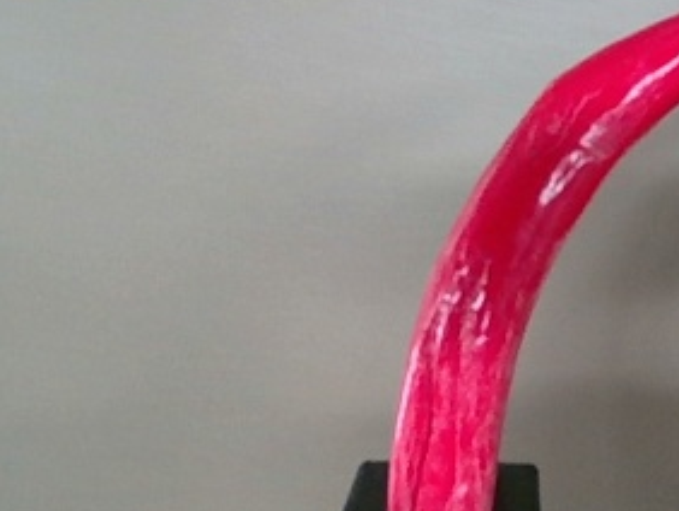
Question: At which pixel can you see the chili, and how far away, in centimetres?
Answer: (521, 302), 13 centimeters

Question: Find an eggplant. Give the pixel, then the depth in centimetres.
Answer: no eggplant in this image

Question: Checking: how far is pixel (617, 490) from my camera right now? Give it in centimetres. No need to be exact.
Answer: 24 centimeters

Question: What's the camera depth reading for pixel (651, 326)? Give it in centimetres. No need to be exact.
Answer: 23 centimeters

